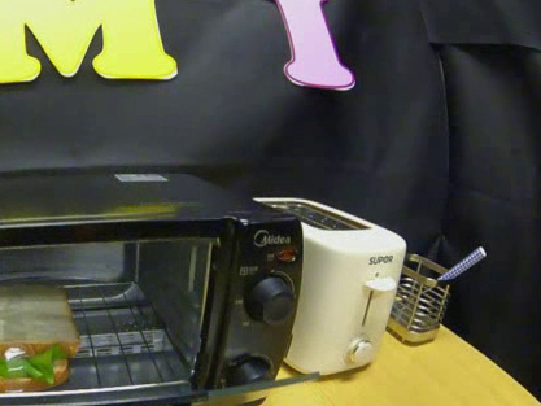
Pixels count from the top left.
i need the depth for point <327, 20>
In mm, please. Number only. 813
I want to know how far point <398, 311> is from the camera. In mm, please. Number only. 507
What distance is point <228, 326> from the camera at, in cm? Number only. 25.1
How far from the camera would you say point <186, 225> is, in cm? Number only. 22.7
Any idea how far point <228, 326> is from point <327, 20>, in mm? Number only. 789
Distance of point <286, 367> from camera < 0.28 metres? No.
